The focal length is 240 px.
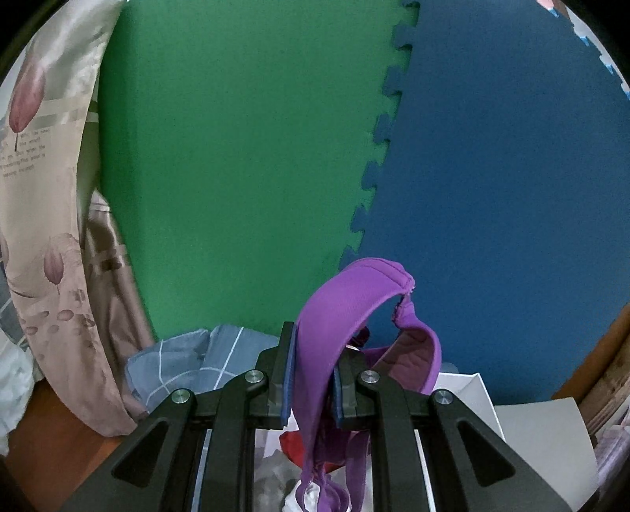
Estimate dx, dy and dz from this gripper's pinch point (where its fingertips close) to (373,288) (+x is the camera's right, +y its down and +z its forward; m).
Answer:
(0.026, -0.026, -0.029)

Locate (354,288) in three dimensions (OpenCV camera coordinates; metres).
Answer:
(0.018, 0.009, 0.103)

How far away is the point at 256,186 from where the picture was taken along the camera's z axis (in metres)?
0.37

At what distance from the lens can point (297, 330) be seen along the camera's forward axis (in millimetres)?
111

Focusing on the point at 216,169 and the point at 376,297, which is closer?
the point at 376,297

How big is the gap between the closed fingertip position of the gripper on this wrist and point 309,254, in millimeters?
289

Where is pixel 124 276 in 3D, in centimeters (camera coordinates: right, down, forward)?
(-46.0, 2.3, 45.9)

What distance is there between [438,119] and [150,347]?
0.69 m

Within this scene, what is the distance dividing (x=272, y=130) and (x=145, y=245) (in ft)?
1.28

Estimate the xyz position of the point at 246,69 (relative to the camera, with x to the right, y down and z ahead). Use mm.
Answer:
(-102, -300, 267)

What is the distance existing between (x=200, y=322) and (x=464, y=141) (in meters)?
0.61

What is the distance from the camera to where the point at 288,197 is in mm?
374

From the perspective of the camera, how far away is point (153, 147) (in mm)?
362

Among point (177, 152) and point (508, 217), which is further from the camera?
point (177, 152)

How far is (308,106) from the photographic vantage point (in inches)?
11.44

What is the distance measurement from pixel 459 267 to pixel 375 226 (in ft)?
0.56

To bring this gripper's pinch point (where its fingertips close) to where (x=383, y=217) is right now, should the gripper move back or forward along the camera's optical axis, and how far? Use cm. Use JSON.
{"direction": "forward", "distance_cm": 22.6}

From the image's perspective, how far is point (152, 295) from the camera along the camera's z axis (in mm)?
498

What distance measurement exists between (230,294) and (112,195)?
402 millimetres

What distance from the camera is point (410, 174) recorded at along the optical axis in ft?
1.02

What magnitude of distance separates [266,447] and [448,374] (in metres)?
0.24

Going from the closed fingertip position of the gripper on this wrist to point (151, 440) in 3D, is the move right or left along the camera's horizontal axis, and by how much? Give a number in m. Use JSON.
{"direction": "left", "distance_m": 0.048}

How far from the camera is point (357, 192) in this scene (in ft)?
1.15

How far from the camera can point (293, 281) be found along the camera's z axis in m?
0.44

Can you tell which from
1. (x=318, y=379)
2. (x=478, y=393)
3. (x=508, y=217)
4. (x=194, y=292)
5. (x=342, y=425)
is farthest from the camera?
(x=194, y=292)

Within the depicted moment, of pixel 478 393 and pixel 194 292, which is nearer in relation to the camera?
pixel 478 393

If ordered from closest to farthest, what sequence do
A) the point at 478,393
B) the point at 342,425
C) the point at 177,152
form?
the point at 342,425 → the point at 478,393 → the point at 177,152
